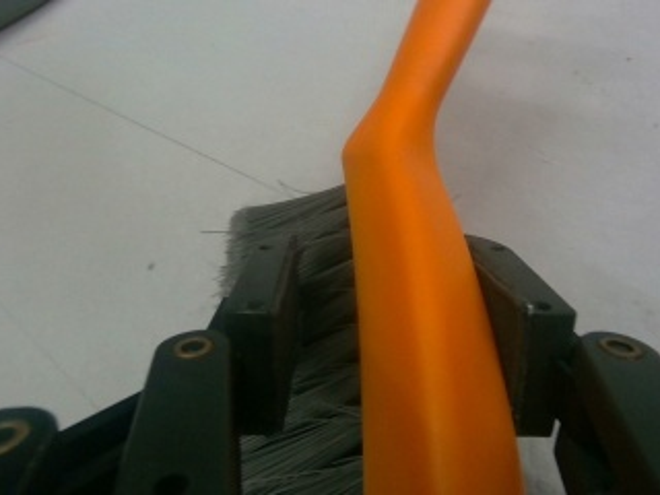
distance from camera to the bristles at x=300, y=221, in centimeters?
Around 14.8 centimeters

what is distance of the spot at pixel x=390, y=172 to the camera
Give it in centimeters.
Around 9.7 centimeters

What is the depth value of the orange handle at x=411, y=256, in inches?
Around 3.3 inches

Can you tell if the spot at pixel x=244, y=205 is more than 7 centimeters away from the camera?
Yes

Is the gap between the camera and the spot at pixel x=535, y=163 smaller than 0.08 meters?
No

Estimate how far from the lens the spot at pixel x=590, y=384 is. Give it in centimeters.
Around 6.2 centimeters

